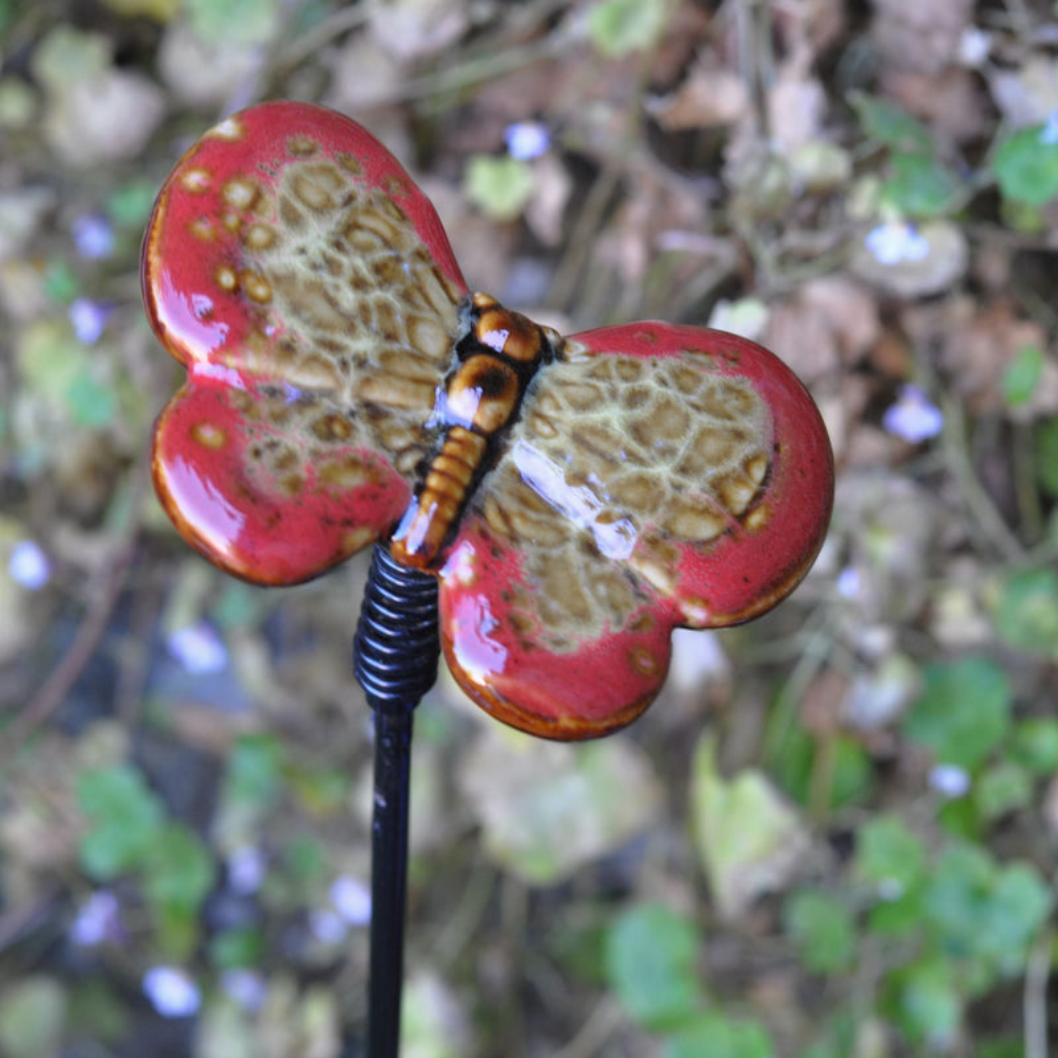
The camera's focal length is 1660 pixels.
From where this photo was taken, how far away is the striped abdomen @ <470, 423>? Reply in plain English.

It's 7.4 in away.

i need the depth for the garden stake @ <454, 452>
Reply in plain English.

Looks like 7.4 in.

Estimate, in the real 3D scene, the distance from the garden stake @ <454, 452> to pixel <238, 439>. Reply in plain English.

Approximately 1.0 in.

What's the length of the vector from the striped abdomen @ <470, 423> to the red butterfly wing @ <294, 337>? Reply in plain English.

Approximately 0.9 in.

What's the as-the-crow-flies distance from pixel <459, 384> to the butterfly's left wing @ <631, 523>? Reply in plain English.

approx 1.0 in

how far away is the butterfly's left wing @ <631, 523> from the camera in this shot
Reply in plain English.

Estimated at 7.5 in.

